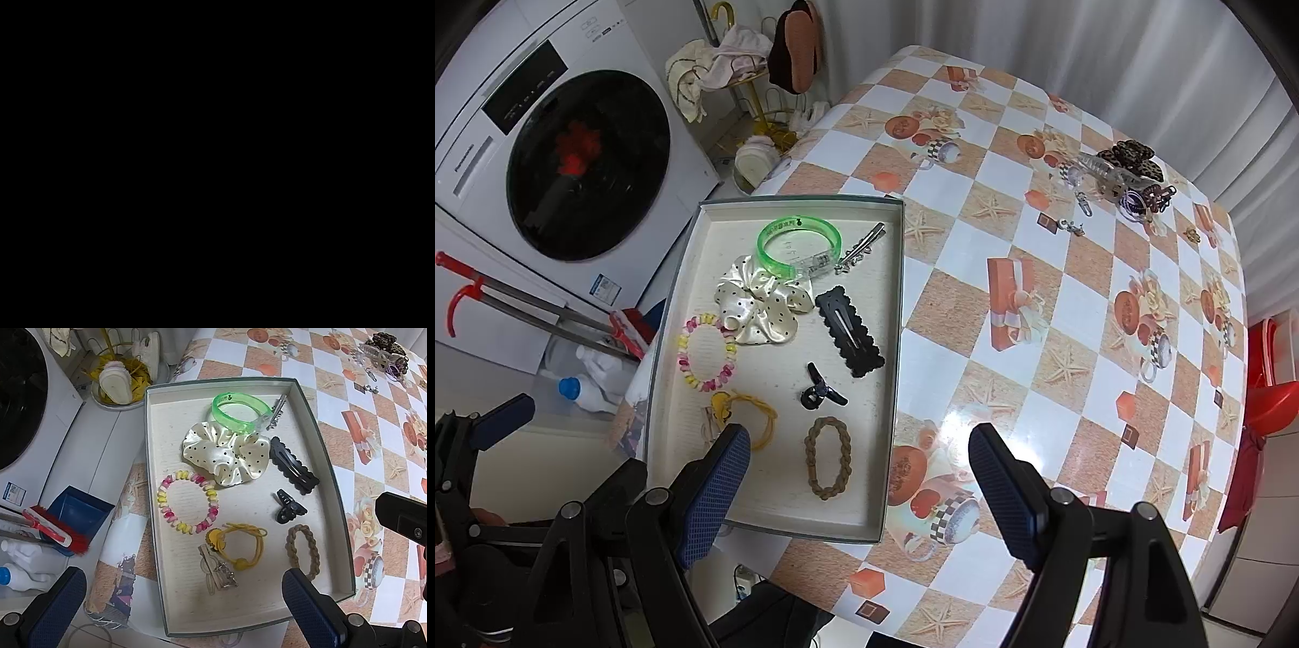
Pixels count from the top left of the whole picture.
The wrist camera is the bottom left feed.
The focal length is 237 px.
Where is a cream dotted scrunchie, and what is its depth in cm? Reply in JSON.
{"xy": [225, 454], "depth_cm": 23.6}
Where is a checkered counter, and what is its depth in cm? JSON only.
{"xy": [373, 423], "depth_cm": 28.5}
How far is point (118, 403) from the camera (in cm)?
93.4
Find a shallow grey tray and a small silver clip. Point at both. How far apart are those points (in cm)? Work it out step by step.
Shallow grey tray: at (311, 425), depth ≈ 25.9 cm
Small silver clip: at (219, 573), depth ≈ 24.2 cm
Offset in the image plane ≈ 21.4 cm
Depth offset = 25.9 − 24.2 = 1.7 cm
Distance = √(offset in the image plane² + depth offset²) = √(21.4² + 1.7²) = 21.5 cm
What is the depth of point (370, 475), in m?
0.263
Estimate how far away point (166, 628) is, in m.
0.203
